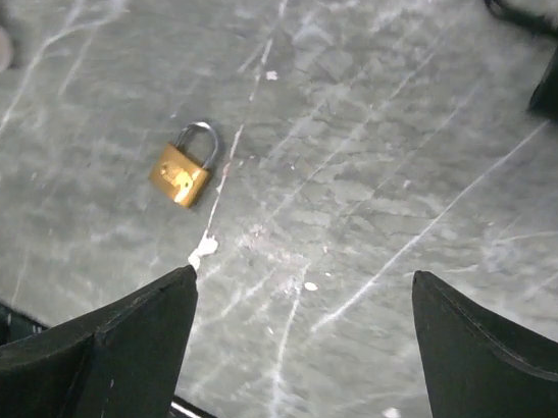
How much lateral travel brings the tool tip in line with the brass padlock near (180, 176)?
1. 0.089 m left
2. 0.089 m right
1. 0.089 m left
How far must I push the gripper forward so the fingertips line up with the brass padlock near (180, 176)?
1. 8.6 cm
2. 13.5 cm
2. 13.5 cm
